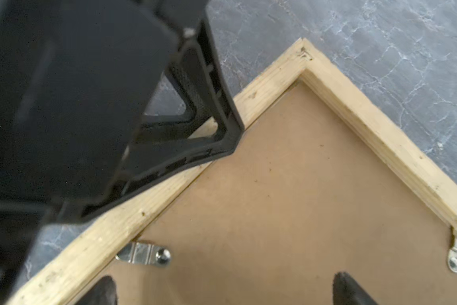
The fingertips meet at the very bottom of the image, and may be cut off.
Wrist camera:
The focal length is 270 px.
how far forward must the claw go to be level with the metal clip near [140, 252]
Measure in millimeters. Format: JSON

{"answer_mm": 27}

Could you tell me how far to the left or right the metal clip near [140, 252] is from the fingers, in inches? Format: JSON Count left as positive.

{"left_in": 1.5}

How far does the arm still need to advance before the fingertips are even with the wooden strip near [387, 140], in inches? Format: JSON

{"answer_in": 2.6}

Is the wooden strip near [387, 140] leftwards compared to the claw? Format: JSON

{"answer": false}

